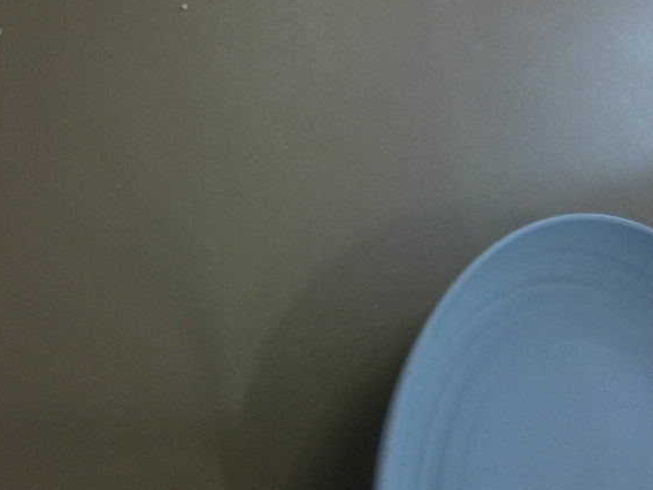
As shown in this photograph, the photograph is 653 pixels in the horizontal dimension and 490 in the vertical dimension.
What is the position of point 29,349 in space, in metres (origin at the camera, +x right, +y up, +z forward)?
(-0.091, -0.032, 0.164)

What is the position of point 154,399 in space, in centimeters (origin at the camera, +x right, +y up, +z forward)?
(-5.5, -5.0, 17.2)

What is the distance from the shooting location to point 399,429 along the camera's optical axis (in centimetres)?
17.4

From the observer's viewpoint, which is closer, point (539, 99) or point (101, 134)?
point (101, 134)

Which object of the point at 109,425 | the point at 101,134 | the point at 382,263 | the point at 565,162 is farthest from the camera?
the point at 565,162

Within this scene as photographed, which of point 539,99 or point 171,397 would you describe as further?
point 539,99

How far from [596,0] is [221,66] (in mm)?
222

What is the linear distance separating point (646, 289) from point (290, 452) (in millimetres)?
160

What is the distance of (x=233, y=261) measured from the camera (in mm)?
192

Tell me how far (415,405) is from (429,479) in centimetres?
2.5

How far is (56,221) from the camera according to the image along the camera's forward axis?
176 mm

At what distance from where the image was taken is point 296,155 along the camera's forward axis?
0.211 m

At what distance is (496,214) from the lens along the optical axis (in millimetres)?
236

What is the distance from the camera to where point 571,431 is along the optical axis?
0.208 metres

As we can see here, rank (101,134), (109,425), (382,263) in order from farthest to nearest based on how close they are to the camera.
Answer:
1. (382,263)
2. (101,134)
3. (109,425)

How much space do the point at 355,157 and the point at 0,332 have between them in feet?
0.457

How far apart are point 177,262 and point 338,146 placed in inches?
3.14

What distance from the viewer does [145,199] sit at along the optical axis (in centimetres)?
18.7

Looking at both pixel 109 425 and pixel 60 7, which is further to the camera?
pixel 60 7

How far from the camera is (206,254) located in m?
0.189

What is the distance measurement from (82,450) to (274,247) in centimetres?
8.9

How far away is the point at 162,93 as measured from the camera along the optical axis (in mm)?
199

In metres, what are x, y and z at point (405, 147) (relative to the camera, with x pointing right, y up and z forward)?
(0.034, 0.042, 0.229)
